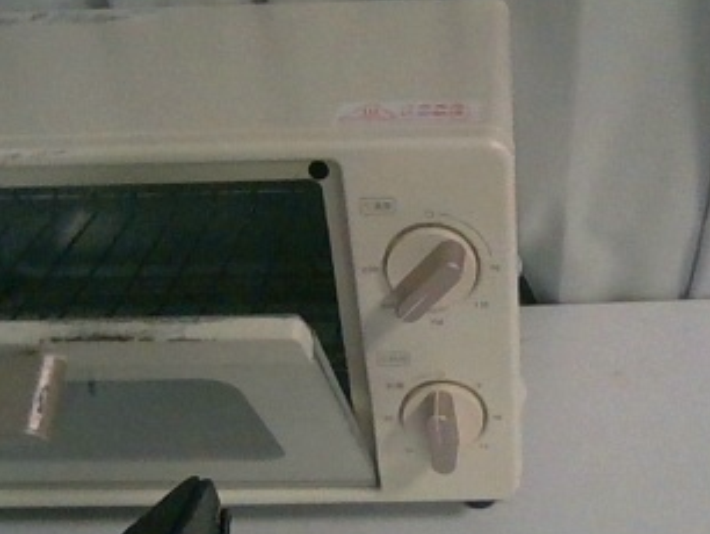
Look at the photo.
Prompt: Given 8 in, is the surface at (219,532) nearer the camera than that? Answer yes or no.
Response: Yes

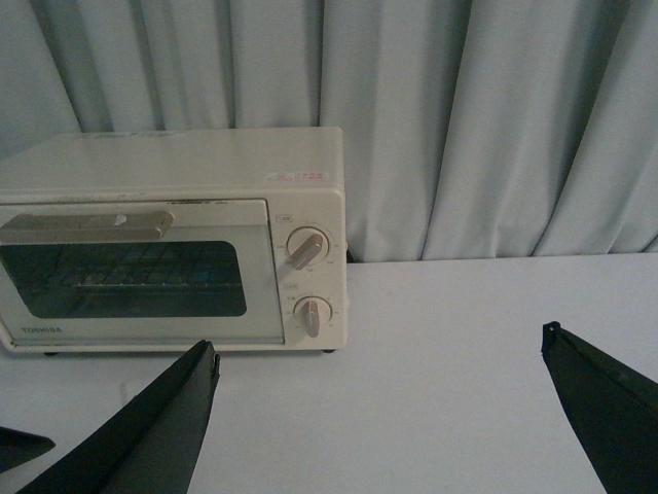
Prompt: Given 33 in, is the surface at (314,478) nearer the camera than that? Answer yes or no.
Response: Yes

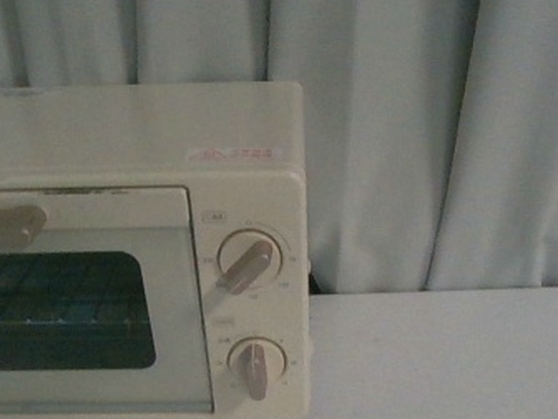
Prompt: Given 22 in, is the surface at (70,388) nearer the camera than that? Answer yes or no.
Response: Yes

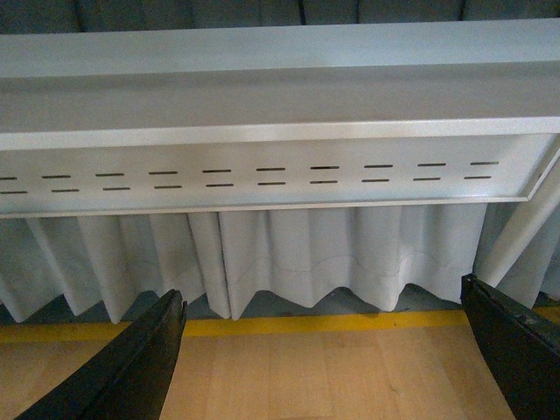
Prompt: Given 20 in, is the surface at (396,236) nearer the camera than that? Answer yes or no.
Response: No

